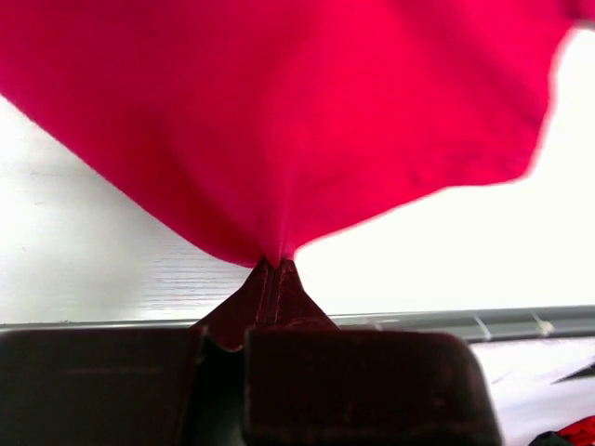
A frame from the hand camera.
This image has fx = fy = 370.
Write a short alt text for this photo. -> Red cloth held at one point by a dark gripper over a pale surface.
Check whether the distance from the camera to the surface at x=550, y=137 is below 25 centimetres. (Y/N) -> Y.
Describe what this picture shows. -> A dark gripper pinches a piece of bright red fabric above a pale surface, with a grey strip along its edge.
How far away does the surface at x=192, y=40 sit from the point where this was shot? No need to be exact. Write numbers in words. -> Ten centimetres.
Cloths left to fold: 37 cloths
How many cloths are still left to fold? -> 37 cloths
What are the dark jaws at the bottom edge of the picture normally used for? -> Gripping and holding things
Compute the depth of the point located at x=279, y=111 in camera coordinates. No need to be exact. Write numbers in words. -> Twelve centimetres.
